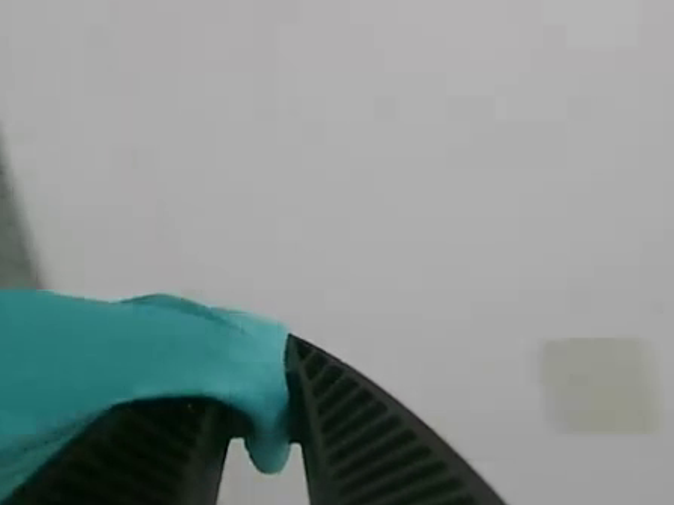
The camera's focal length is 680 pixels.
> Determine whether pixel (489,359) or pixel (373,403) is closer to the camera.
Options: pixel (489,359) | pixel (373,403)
pixel (373,403)
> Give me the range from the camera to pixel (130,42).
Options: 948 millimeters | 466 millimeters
466 millimeters
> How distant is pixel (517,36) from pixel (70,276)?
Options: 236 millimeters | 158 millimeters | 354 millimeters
354 millimeters
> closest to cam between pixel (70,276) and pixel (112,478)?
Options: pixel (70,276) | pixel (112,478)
pixel (112,478)
